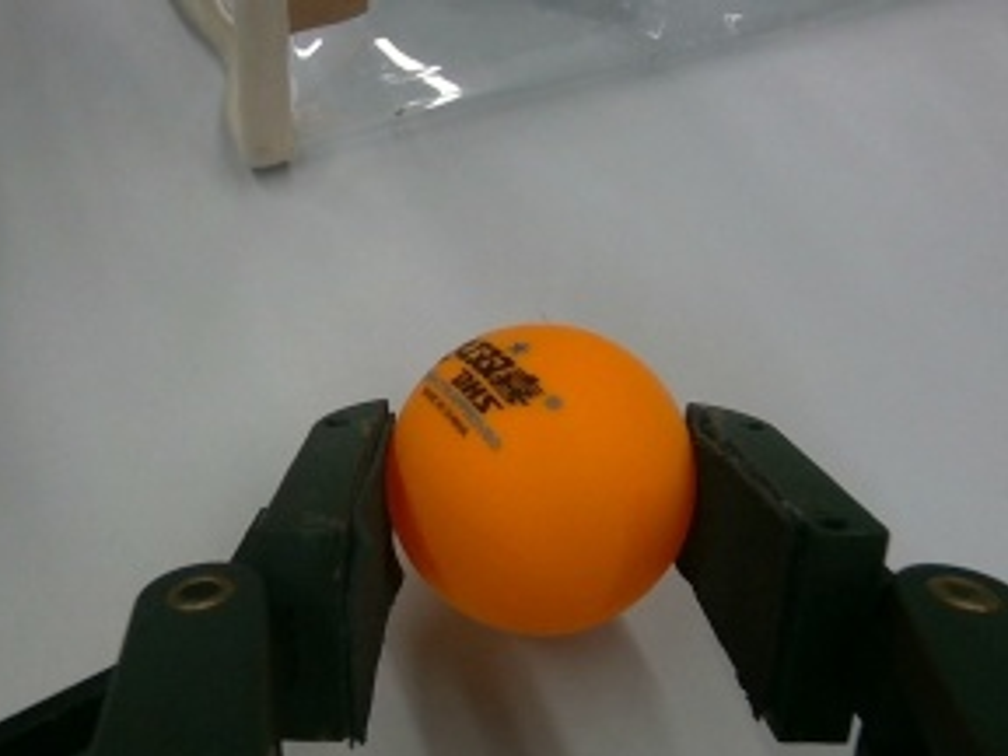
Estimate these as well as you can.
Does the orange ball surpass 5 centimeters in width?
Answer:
Nope
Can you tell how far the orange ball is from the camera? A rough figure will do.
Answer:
Around 7 centimeters
